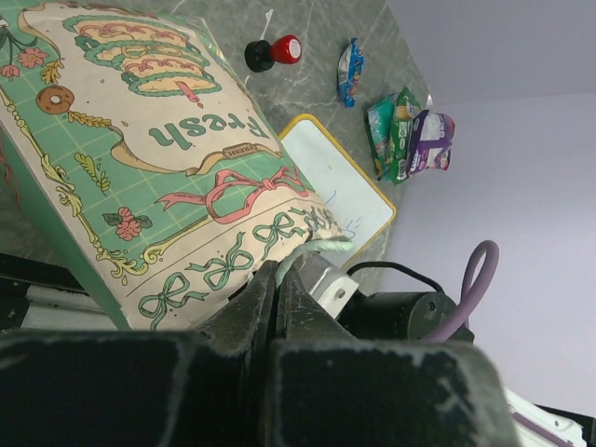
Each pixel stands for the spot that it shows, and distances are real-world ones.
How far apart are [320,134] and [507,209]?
25.21 inches

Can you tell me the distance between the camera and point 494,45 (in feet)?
2.664

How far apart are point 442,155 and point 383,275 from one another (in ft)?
1.090

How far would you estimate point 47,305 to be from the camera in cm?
35.2

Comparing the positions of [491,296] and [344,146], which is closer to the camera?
[344,146]

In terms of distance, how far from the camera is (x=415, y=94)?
967 millimetres

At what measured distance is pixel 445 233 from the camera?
932mm

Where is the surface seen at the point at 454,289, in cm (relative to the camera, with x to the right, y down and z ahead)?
(38.1, 15.3, 87.6)

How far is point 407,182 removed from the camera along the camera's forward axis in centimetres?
104.3

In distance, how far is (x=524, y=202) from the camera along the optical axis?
848 mm

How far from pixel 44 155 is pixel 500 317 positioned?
876 mm

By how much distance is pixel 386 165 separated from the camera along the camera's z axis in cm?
77.4

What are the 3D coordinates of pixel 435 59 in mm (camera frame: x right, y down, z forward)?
(349, -421, 912)

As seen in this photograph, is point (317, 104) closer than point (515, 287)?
Yes

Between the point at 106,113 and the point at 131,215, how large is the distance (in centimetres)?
6.5

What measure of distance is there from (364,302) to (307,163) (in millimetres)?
226

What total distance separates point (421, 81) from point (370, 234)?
584mm

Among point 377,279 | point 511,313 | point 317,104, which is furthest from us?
point 377,279

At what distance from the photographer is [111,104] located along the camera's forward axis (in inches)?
8.19

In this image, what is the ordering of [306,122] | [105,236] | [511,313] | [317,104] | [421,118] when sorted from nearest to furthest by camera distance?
[105,236] < [306,122] < [317,104] < [421,118] < [511,313]

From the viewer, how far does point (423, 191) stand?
100.7 centimetres

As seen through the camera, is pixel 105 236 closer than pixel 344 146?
Yes

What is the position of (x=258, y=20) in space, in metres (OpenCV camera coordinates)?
(-0.055, -0.292, 0.516)
